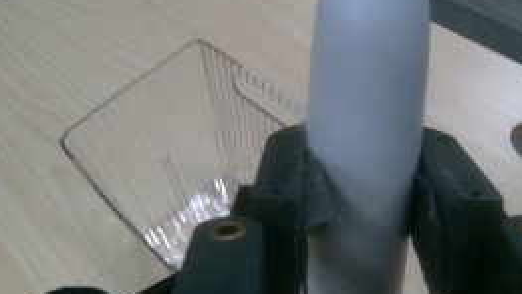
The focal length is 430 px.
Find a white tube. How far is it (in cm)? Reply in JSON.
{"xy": [372, 20], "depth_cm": 8.0}
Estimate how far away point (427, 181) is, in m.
0.088
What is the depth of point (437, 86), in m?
0.381
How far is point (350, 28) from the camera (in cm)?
8.1
